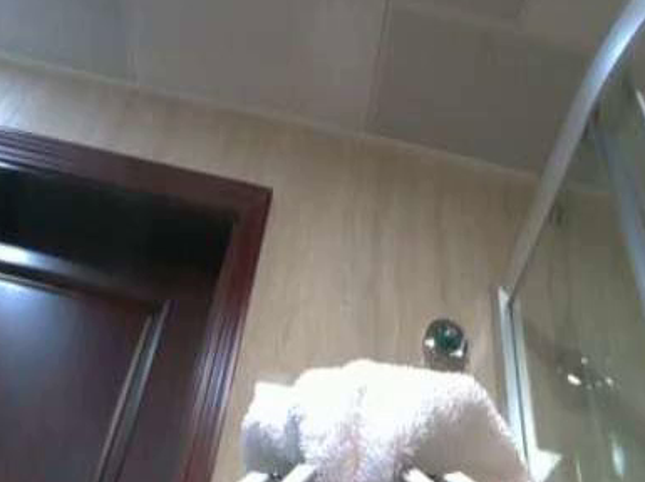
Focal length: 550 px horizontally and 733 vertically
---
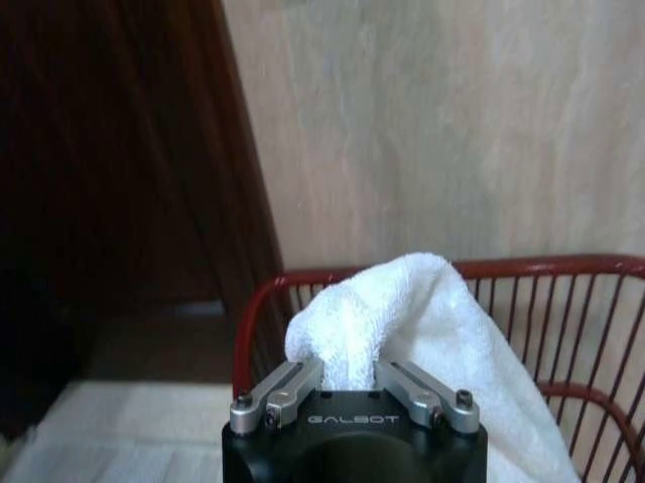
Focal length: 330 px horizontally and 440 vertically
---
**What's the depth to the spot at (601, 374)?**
36 cm

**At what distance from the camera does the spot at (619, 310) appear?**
32 cm

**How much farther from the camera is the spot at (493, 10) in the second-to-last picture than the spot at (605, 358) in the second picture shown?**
90 cm

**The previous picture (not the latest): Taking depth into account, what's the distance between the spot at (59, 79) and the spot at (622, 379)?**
142 cm

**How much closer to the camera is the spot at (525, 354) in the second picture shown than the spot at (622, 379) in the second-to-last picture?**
41 cm

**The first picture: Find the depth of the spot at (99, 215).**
129 cm

